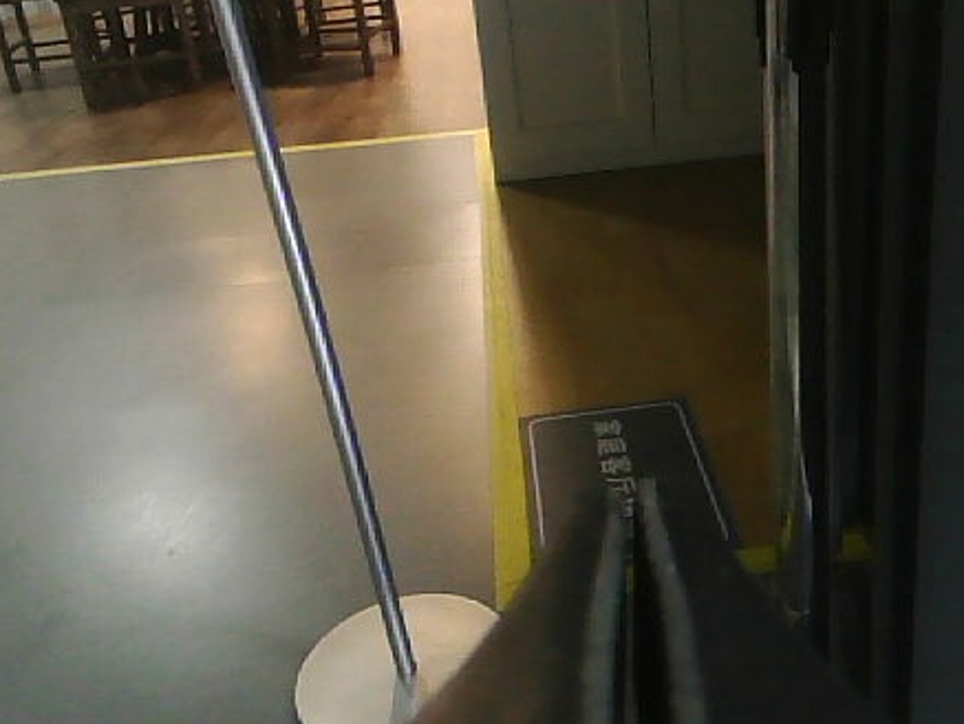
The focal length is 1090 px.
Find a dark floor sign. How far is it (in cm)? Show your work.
Pixel: (585, 451)
Edge pixels: (529, 486), (710, 472)
Size in pixels = √((710 − 529)² + (486 − 472)²) = 182 px
Actual size ≈ 28.9 cm
Distance = focal length × actual size ÷ size in pixels = 1090 × 28.9 ÷ 182 = 173.1 cm
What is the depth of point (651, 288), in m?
2.389
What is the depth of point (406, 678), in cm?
131.8
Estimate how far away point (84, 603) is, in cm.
155.5
